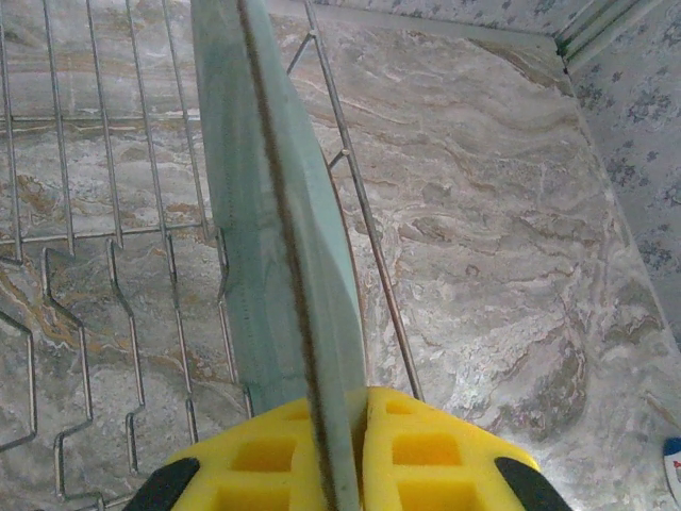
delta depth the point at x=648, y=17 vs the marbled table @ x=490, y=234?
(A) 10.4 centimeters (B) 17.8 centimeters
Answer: A
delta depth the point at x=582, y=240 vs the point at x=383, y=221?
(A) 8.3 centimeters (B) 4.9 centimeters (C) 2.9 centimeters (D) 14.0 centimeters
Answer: A
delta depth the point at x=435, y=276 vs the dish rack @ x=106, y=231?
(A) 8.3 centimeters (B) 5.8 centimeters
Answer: A
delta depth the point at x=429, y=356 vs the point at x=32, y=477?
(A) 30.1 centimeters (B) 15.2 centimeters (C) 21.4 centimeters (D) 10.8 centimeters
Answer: D
